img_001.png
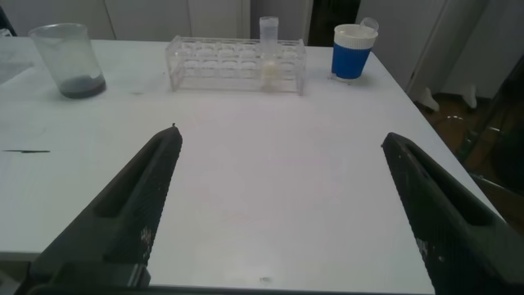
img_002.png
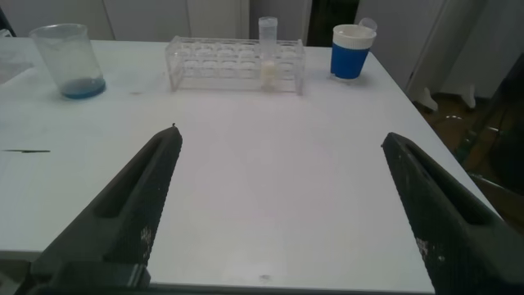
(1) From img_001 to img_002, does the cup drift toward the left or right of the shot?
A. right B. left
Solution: A
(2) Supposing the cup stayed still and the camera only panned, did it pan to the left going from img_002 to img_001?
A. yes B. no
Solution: B
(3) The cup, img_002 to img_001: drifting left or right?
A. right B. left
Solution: B
